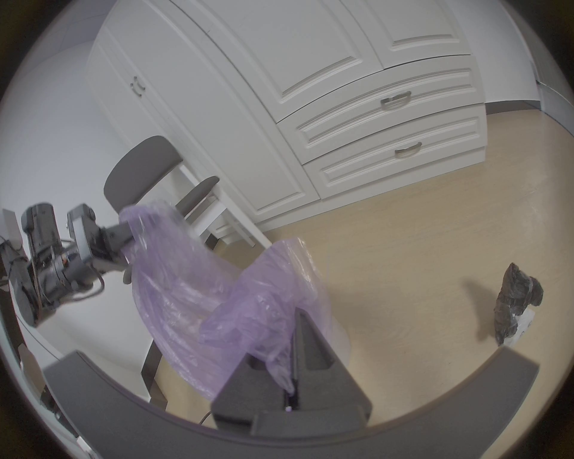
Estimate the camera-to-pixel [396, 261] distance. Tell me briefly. 0.386 m, roughly.
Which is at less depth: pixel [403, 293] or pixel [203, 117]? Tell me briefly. Looks like pixel [403, 293].
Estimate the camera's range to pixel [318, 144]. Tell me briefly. I'd estimate 0.506 m.
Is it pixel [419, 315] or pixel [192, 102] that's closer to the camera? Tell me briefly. Pixel [419, 315], I think.
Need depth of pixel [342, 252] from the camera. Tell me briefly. I'd say 0.525 m.
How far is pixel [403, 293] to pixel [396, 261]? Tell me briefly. Around 0.098 m.
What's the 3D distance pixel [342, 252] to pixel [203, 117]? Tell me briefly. About 0.749 m, straight-line.
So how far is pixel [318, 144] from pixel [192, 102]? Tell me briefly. ~0.528 m
